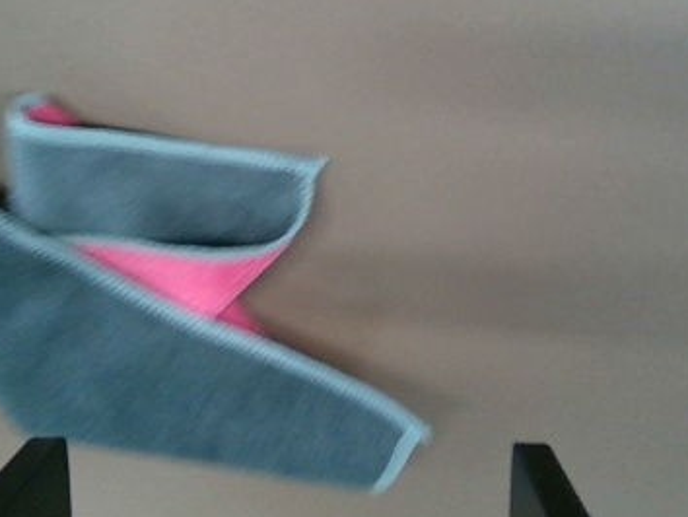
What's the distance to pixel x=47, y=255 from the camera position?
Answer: 0.287 meters
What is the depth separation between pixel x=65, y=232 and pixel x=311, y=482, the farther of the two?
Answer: 0.069 meters
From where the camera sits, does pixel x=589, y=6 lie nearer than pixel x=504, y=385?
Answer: yep
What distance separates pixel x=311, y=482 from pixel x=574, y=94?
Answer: 0.207 meters
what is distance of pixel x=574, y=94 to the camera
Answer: 0.280 meters
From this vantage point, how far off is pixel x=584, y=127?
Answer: 0.286 meters
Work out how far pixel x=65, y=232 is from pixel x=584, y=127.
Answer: 0.202 meters
